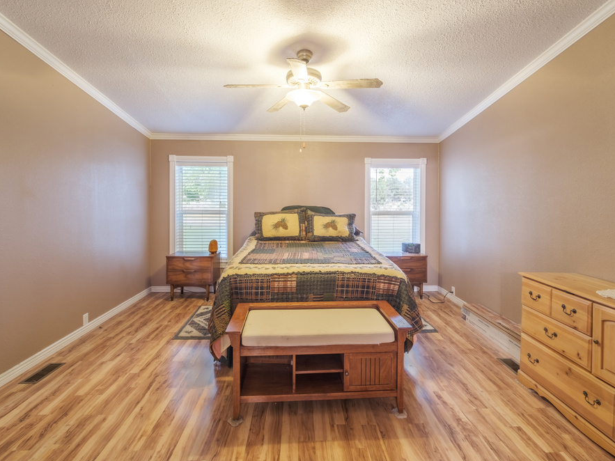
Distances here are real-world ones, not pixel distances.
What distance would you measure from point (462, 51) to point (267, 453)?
9.19 ft

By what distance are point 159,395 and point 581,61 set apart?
3439mm

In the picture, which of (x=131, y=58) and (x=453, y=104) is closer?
(x=131, y=58)

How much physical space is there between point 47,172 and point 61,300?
1.06 meters

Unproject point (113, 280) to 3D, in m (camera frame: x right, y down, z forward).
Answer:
(-2.15, 0.56, 3.16)

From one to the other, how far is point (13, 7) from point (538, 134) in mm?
3653

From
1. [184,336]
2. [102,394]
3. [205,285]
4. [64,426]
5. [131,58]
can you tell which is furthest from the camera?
[205,285]

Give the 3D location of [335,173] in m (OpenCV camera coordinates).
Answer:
(0.42, -0.85, 4.21)

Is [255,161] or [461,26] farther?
[255,161]

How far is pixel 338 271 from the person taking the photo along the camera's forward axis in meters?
2.04

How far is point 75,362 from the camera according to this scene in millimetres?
2155

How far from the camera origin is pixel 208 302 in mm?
3664

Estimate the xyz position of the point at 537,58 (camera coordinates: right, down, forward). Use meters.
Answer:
(1.74, -1.30, 2.11)

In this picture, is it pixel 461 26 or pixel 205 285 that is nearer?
pixel 461 26

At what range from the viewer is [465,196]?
11.0 ft

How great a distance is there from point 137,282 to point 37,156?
2022 millimetres

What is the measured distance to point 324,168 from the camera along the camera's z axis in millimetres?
4201

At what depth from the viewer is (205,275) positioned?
3.68 meters

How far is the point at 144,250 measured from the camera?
3918 mm

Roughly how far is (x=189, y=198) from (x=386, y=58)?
128 inches

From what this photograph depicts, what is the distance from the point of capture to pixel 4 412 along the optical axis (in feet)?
5.27

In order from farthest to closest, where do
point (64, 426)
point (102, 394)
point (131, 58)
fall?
point (131, 58) > point (102, 394) > point (64, 426)

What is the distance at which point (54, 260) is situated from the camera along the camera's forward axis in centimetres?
230
